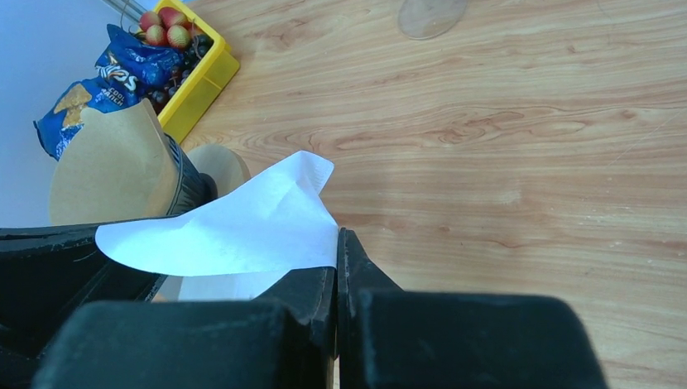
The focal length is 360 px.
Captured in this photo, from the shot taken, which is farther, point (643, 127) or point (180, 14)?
point (180, 14)

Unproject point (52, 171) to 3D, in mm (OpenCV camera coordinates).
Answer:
(-557, -44, 664)

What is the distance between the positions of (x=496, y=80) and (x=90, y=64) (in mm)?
787

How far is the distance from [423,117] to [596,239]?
19.9cm

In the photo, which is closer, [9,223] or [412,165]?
[412,165]

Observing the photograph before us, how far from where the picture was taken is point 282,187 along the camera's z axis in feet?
0.546

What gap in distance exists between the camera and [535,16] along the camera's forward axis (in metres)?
0.368

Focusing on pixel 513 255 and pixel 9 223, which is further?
pixel 9 223

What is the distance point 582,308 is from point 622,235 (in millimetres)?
66

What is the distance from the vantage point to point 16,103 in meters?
0.622

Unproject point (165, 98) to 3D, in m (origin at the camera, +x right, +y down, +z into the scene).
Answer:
(-0.284, -0.154, 0.559)

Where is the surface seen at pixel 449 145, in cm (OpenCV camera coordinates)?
(11.1, -5.1, 37.1)

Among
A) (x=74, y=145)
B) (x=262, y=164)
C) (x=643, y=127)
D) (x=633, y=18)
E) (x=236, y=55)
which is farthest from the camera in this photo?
(x=236, y=55)

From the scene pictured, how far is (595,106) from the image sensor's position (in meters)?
0.318

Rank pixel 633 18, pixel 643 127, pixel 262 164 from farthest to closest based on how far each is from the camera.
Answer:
pixel 262 164 → pixel 633 18 → pixel 643 127

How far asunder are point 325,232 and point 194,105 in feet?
1.658

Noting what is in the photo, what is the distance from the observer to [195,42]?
0.552 metres

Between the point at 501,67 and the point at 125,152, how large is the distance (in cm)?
36.1

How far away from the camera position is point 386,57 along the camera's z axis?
17.38 inches

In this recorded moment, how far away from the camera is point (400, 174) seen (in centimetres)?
38.8

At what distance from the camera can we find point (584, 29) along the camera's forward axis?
341 millimetres

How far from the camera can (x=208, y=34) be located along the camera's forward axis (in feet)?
1.738

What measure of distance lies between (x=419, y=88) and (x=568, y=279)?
0.799 feet
